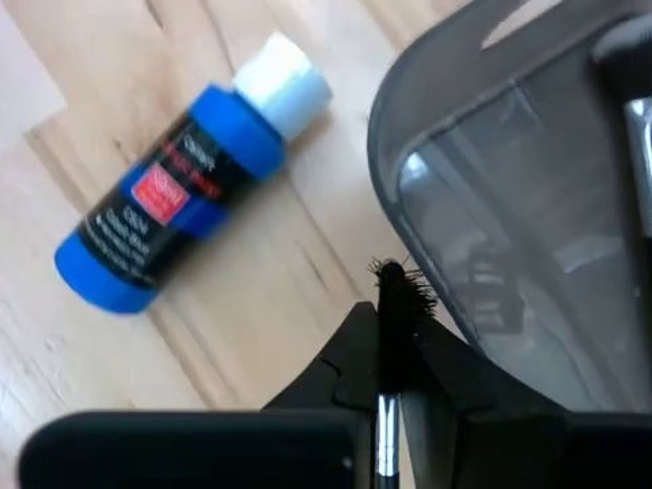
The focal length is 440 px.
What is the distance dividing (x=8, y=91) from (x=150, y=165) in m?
0.08

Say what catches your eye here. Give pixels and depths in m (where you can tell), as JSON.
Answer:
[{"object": "grey clear tray", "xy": [550, 232]}, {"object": "dark bristle tuft", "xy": [397, 288], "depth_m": 0.102}, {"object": "thin dark paintbrush", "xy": [386, 356]}, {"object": "blue white-capped bottle", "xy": [184, 171], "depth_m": 0.132}, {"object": "metal ferrule", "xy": [385, 442]}]

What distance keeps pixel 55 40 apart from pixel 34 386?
130 mm

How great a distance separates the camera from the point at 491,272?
14.8 cm

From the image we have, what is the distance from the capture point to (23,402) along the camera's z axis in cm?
17.3

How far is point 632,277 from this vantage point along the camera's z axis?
146 mm

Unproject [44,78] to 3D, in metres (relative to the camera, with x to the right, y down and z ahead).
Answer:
(-0.103, -0.061, 0.166)

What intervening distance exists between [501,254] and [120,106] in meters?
0.15

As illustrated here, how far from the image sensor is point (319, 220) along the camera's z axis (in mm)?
162

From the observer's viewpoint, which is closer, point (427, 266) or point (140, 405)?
point (427, 266)

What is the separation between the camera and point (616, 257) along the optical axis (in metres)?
0.15

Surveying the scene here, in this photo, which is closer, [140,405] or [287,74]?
[287,74]

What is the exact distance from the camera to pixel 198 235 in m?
0.14

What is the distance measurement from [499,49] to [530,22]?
1.6 centimetres

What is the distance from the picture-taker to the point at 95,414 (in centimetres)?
3.8

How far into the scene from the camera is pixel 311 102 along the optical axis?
14.0cm

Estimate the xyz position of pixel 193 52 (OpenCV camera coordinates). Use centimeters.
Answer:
(-4.8, -7.0, 16.2)
